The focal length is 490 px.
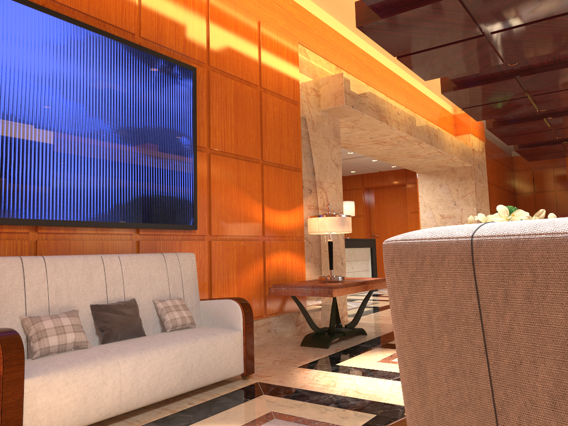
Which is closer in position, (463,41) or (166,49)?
(166,49)

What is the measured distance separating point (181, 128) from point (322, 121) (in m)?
2.63

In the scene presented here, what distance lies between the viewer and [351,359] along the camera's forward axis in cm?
416

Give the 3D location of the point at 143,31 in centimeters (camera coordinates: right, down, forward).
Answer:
(-115, -132, 402)

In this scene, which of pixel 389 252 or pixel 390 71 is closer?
pixel 389 252

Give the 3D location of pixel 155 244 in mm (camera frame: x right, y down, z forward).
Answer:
(-1025, 411, 3922)

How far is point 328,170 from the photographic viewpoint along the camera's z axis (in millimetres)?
6408

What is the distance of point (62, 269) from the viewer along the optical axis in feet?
9.78

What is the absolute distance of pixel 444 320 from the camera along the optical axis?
2.67 feet

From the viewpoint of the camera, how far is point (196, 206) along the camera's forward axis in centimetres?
425

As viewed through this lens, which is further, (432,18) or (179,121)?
(432,18)

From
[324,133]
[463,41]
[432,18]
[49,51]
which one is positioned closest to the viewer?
[49,51]

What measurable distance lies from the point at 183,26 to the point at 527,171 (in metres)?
15.5

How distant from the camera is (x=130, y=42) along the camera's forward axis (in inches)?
150

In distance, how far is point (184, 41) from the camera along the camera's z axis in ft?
14.4

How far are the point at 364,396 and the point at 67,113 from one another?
8.87 feet

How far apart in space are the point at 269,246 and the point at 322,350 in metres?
1.19

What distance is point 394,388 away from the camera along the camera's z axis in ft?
10.8

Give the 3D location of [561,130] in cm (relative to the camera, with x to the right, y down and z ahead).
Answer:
(578, -132, 1025)

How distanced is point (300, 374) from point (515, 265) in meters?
3.26

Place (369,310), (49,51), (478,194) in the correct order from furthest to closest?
(478,194)
(369,310)
(49,51)

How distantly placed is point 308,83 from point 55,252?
12.8ft

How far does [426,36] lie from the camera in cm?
553
